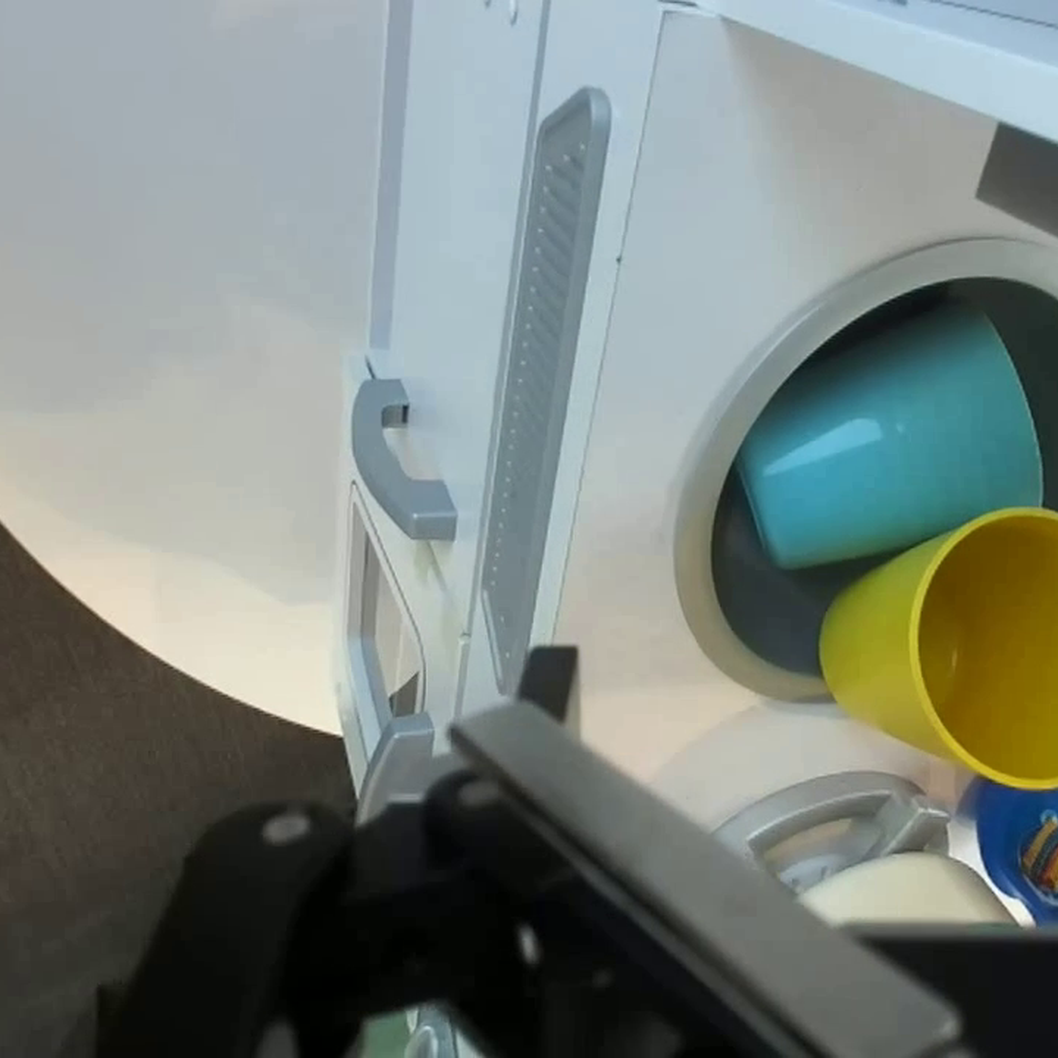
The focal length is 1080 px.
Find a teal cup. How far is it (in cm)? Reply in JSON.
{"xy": [888, 450], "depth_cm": 32.0}
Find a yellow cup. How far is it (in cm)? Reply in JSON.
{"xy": [986, 641], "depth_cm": 34.7}
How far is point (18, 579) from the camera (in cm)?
142.5
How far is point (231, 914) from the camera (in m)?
0.089
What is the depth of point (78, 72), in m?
0.551
